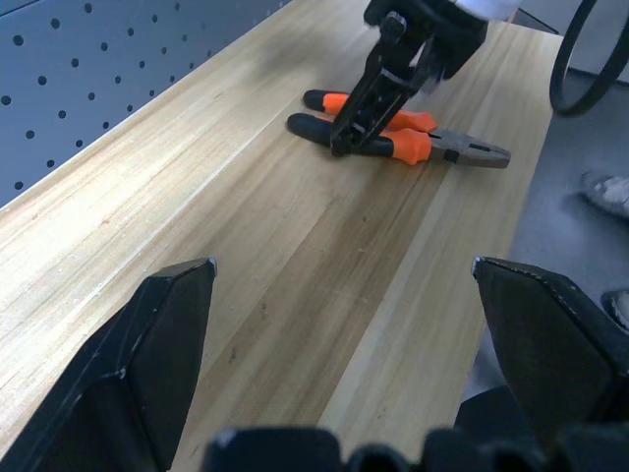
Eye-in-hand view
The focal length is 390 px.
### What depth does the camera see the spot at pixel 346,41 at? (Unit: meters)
Around 0.377 m

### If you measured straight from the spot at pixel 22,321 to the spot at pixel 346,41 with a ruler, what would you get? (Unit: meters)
Around 0.348 m

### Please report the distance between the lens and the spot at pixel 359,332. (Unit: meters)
Around 0.200 m

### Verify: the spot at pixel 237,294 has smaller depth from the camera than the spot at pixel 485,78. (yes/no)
Yes

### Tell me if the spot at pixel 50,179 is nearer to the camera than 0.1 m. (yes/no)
No

